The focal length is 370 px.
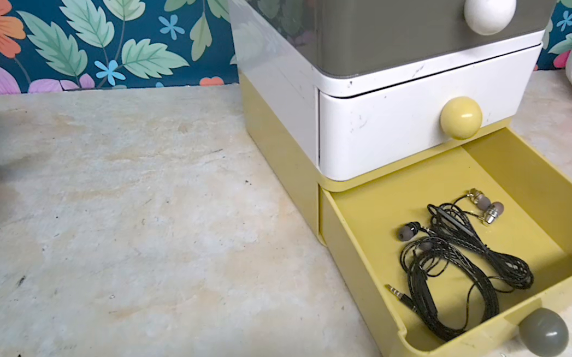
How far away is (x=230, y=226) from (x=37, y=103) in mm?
311

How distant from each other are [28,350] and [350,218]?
0.24m

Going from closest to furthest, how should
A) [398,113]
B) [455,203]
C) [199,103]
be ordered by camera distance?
[398,113] < [455,203] < [199,103]

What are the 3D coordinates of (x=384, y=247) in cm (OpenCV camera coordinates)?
(8.4, 5.5, 29.7)

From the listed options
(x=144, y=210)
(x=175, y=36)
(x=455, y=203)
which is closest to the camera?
(x=455, y=203)

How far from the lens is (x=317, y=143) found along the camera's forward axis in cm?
25.2

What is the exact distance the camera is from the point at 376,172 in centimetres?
26.2

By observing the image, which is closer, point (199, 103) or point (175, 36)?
point (199, 103)

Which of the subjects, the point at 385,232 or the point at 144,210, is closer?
the point at 385,232

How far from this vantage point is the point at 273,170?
38.4 centimetres

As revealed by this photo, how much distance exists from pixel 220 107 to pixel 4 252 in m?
0.24

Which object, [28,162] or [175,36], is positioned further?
[175,36]

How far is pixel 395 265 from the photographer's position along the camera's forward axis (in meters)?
0.28

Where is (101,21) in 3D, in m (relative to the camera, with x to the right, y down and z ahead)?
(-0.214, -0.177, 0.507)

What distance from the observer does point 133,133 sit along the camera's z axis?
1.458 feet

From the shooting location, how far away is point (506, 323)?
0.636 ft

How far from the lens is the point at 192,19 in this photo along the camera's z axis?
1.662 ft

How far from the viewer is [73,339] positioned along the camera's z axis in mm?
272

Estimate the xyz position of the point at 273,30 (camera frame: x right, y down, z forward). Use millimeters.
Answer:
(-6, -96, 267)

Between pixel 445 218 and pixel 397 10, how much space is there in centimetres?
16.5

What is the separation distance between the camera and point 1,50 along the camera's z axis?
1.725 feet

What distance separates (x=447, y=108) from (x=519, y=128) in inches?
9.77

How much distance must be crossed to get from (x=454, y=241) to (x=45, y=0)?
1.696 feet
